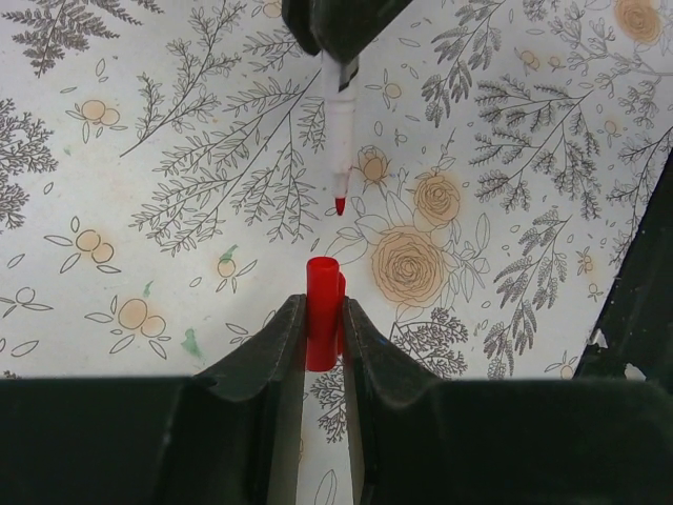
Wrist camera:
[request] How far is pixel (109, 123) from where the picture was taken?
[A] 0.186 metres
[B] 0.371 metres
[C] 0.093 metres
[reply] [A] 0.186 metres
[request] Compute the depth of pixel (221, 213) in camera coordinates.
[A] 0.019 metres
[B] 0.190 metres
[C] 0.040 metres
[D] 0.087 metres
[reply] [B] 0.190 metres
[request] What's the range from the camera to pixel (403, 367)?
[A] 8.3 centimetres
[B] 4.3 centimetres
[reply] [A] 8.3 centimetres
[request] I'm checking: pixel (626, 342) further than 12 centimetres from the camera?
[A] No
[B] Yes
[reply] [B] Yes
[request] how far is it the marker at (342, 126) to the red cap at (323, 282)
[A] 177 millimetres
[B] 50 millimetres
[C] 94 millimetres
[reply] [B] 50 millimetres
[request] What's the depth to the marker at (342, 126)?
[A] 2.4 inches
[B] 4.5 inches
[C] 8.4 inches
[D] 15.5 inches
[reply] [B] 4.5 inches
